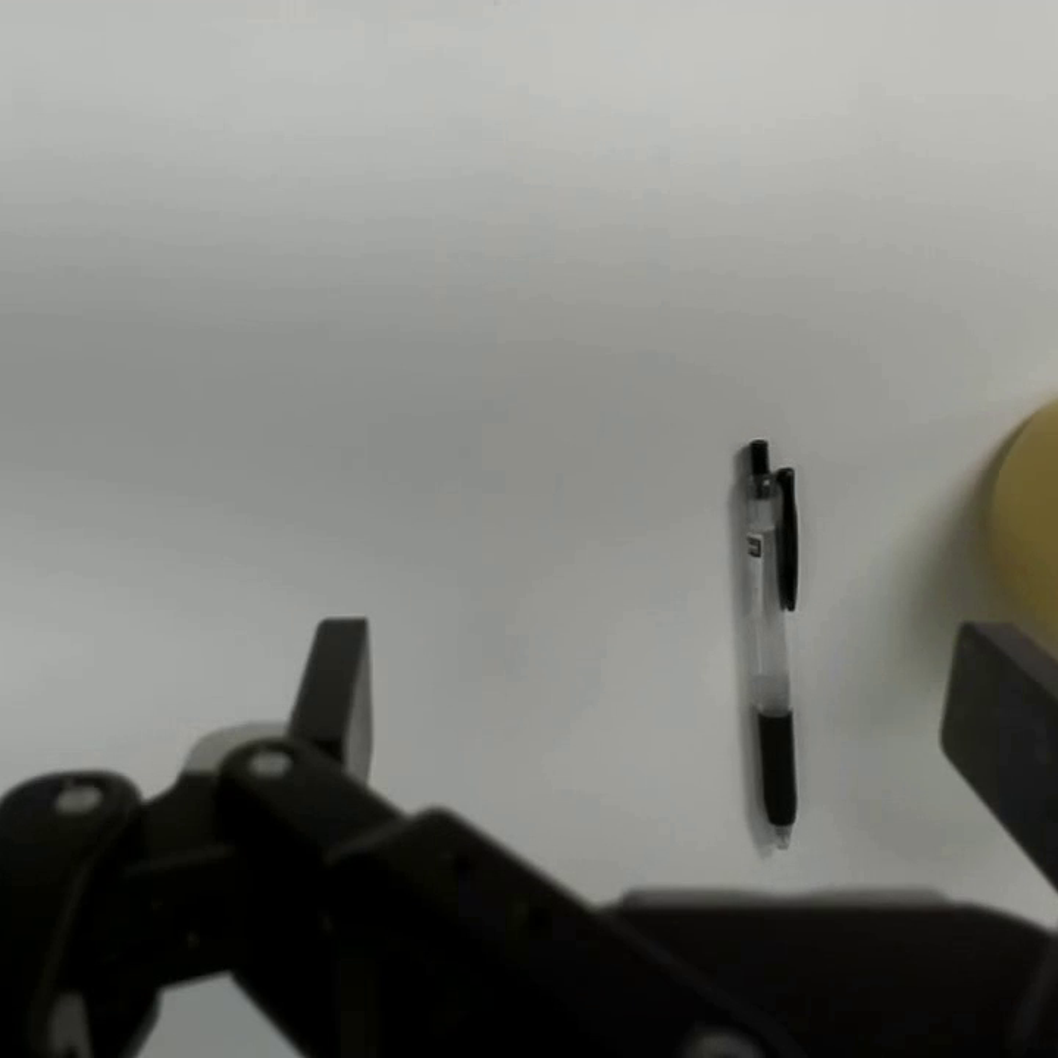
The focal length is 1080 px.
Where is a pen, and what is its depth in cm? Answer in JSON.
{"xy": [769, 482], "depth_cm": 33.7}
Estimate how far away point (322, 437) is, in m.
0.34
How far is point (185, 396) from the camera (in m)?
0.33
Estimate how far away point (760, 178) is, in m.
0.32
